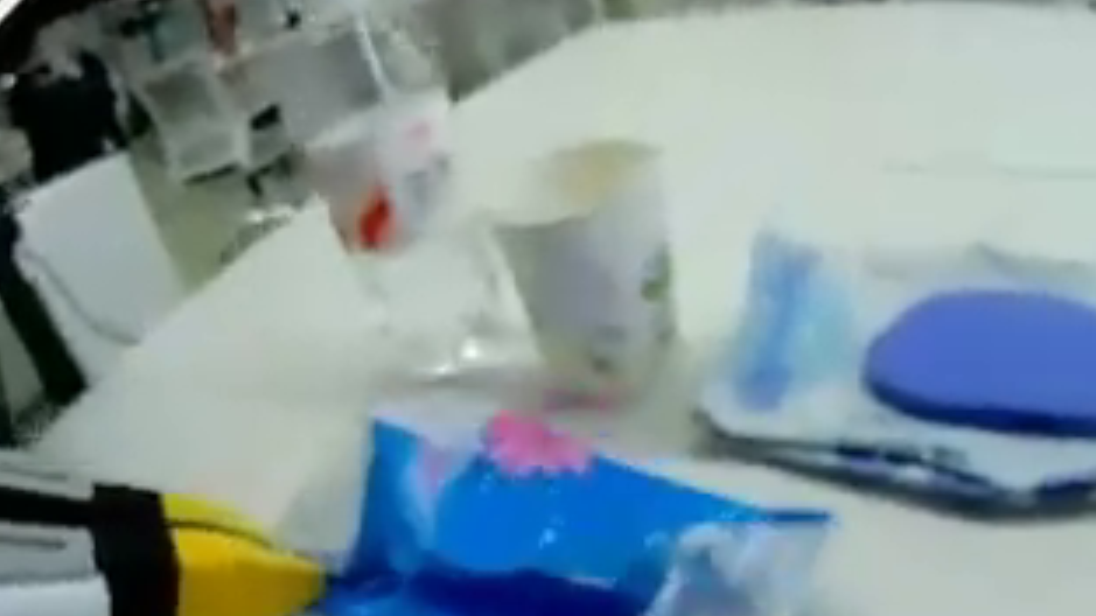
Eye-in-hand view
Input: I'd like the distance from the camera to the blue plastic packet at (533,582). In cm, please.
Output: 17.1
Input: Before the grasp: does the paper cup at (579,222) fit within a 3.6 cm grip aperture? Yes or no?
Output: No
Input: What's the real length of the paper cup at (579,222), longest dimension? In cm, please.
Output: 9.8
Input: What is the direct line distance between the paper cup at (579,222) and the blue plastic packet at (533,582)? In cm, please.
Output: 11.1
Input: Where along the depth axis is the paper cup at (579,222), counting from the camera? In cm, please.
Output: 22.4
